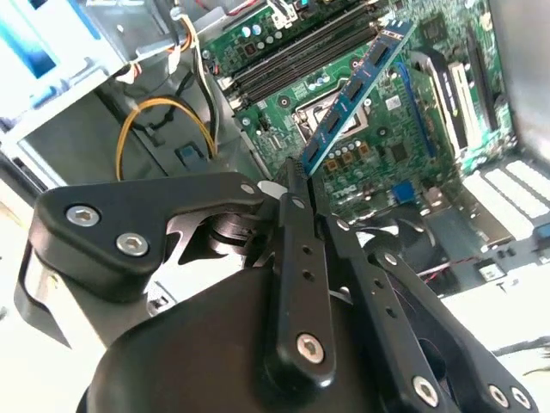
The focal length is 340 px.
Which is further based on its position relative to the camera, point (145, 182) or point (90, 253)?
point (145, 182)

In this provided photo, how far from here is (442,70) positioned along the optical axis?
25.3cm

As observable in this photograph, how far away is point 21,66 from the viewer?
0.177 m

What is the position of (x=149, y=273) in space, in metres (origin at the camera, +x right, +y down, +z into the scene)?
(-0.026, 0.014, 0.071)

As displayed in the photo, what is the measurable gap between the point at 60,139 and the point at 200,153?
0.486 ft

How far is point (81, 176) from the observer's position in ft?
0.836

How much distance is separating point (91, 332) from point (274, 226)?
0.200ft

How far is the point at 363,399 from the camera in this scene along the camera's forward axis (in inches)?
2.60

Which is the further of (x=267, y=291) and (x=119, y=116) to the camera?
(x=119, y=116)

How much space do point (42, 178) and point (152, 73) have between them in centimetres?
16.6

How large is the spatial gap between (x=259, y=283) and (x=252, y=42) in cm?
27.6

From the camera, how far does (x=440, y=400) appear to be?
0.213 feet

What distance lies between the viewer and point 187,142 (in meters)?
0.370

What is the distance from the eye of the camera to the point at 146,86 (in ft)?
1.112

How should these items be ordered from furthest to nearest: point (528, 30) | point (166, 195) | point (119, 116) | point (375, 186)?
point (375, 186)
point (119, 116)
point (528, 30)
point (166, 195)

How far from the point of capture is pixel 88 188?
0.081 metres

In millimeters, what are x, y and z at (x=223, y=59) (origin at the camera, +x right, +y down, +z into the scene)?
(-48, -135, 318)

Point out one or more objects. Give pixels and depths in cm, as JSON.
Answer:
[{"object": "stick", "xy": [357, 90], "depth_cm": 15.1}]
